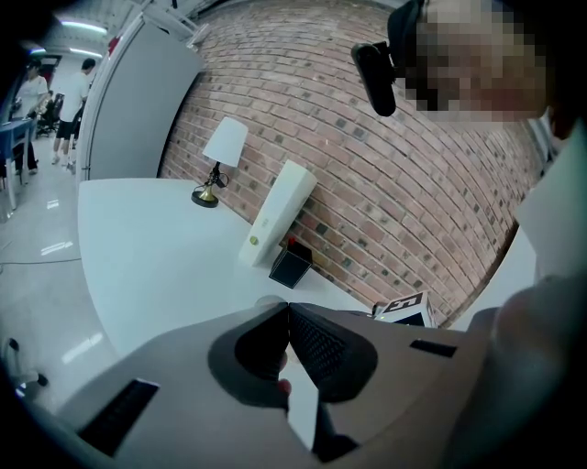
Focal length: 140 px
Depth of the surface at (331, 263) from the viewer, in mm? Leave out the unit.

615

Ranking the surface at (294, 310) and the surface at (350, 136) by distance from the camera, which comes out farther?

surface at (350, 136)

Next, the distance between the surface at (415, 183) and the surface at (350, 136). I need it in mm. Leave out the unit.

328

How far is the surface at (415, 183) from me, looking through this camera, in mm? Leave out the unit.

432

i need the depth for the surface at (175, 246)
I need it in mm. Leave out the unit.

313

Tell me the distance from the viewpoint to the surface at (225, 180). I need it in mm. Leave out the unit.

657

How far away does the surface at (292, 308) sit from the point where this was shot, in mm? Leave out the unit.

97

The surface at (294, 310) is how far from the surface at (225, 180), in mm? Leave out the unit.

748

